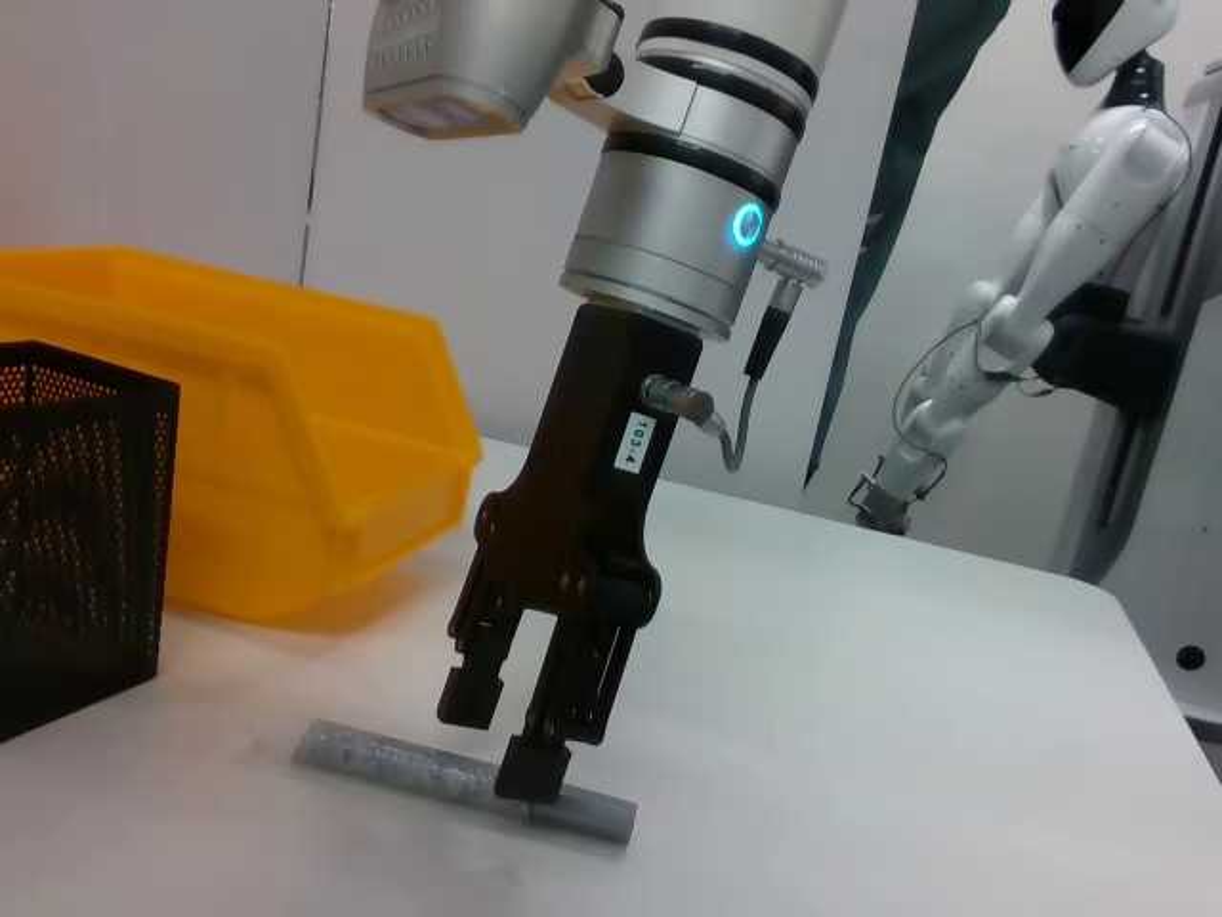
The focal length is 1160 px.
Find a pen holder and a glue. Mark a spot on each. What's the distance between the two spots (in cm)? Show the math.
Pen holder: pixel (77, 545), depth ≈ 37.5 cm
Glue: pixel (384, 763), depth ≈ 37.8 cm
Difference across the image ≈ 12.0 cm
Depth difference = 37.8 − 37.5 = 0.3 cm
Distance = √(difference across the image² + depth difference²) = √(12.0² + 0.3²) = 12.0 cm
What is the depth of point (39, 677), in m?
0.375
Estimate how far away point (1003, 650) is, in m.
0.612
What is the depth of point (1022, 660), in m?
0.605
